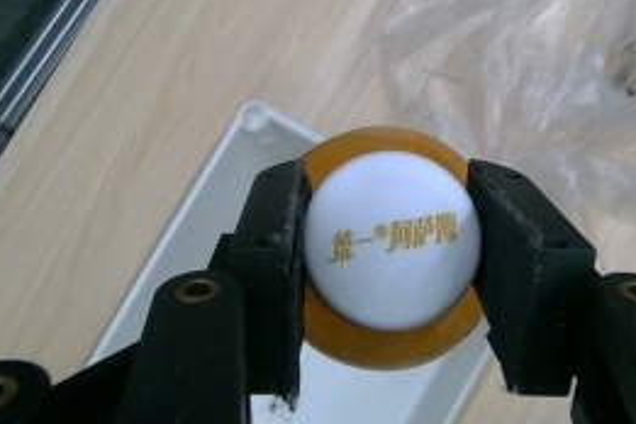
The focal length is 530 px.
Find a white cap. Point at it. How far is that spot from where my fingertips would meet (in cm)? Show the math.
Where the fingertips would meet: at (386, 206), depth ≈ 11.4 cm
White cap: at (393, 230), depth ≈ 9.0 cm
Forward = object depth − fingertip depth = 9.0 − 11.4 = -2.4 cm
Right of the fingertips ≈ -0.1 cm
Down from the fingertips ≈ 0.3 cm
Distance = √(forward² + right² + down²) = √((-2.4)² + (-0.1)² + 0.3²) = 2.4 cm
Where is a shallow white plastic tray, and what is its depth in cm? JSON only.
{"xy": [371, 415], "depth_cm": 37.1}
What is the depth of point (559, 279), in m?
0.074
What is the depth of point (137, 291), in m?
0.327
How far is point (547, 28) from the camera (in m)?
0.308
